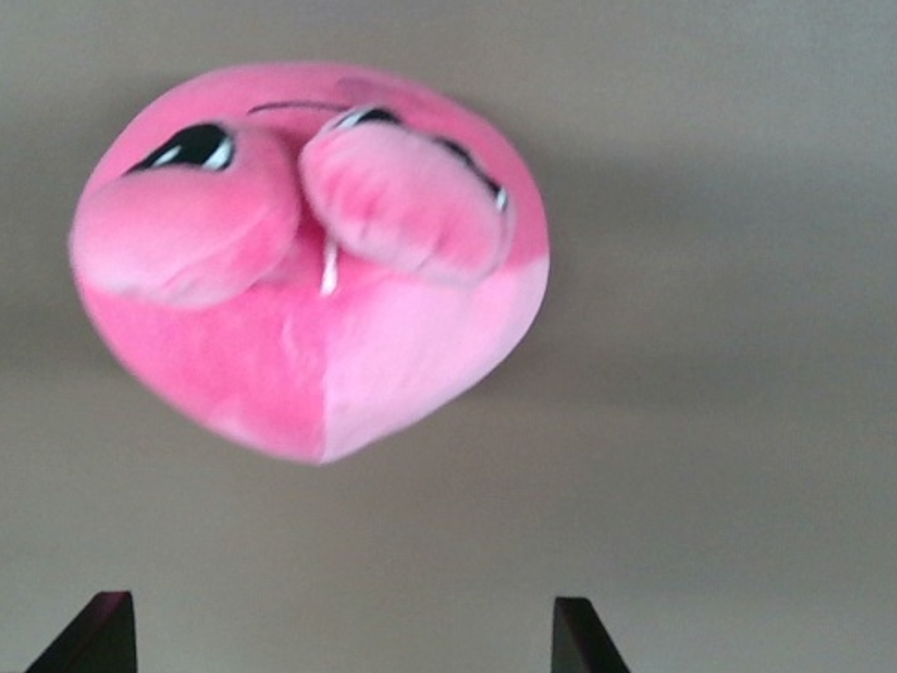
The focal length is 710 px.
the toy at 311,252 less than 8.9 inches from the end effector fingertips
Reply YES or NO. YES
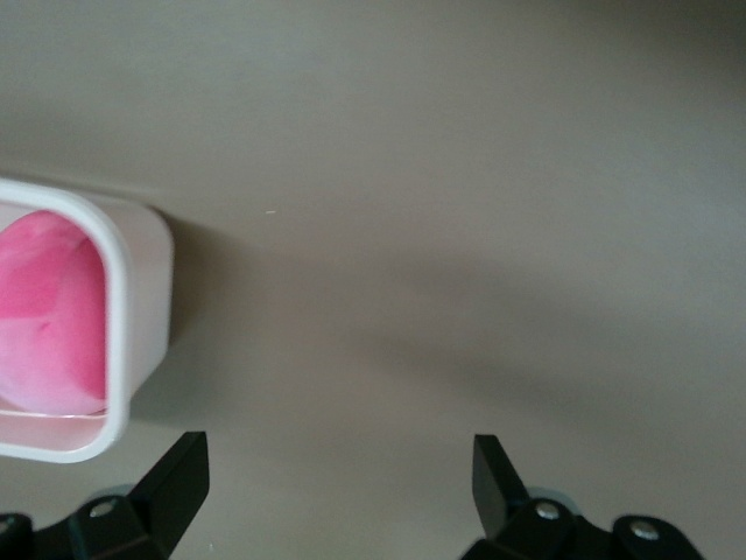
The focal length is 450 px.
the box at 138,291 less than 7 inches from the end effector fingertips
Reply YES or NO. NO
